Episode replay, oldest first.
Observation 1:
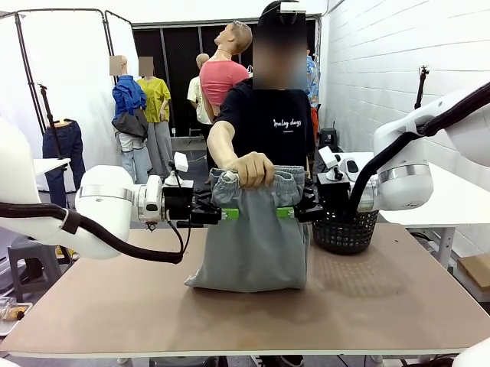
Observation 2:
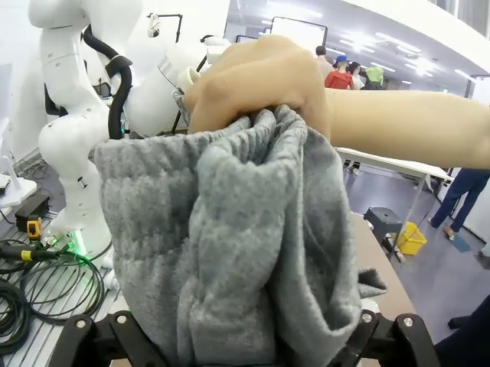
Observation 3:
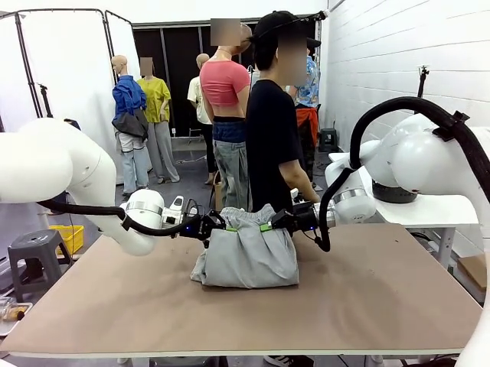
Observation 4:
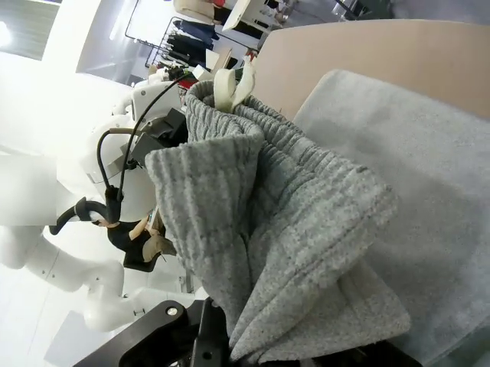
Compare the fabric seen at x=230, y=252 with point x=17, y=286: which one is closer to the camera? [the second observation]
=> The fabric seen at x=230, y=252 is nearer the lens.
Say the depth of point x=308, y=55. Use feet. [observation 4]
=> The camera is 1.3 ft from point x=308, y=55.
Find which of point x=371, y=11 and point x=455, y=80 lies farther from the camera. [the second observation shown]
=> Point x=455, y=80, by depth.
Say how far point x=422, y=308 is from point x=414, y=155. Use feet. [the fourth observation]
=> ~0.4 ft
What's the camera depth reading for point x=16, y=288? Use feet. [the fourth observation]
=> Maybe 6.1 ft.
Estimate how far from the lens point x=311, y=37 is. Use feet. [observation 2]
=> Depth: 12.7 ft.
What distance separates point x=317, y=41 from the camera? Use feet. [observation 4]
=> The camera is 1.3 ft from point x=317, y=41.
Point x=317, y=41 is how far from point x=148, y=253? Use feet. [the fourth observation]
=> Straight line: 9.2 ft.
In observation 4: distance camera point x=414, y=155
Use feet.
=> Approximately 0.6 ft.
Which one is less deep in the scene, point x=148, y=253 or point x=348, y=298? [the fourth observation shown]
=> Closer: point x=348, y=298
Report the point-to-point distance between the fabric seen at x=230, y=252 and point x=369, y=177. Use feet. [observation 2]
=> Approximately 14.1 ft.
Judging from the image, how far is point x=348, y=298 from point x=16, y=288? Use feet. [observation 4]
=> It's about 9.7 ft.
